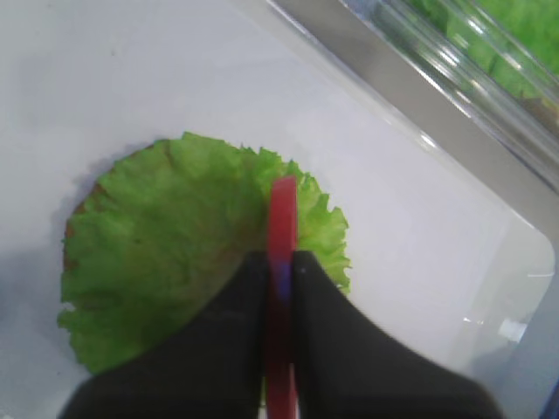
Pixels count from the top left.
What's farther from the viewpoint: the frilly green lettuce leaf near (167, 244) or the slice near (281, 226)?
frilly green lettuce leaf

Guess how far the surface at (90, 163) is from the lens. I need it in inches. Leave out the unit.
7.2

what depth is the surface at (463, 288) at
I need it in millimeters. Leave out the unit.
230

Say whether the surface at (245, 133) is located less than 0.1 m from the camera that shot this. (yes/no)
no

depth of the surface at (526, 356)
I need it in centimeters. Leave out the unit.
23.1

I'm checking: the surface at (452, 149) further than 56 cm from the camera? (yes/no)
no

